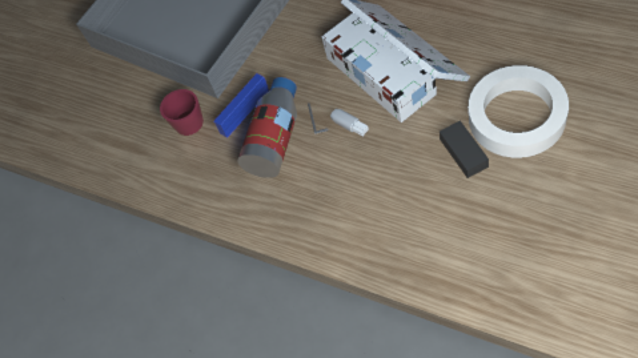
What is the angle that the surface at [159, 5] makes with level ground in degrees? approximately 0 degrees
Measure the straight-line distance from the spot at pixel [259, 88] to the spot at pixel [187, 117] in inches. approximately 3.8 inches
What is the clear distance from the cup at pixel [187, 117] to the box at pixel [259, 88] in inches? approximately 0.9 inches
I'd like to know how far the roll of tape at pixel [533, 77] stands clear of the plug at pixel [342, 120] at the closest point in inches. approximately 4.6 inches
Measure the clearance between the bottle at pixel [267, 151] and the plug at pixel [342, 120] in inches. approximately 1.6 inches
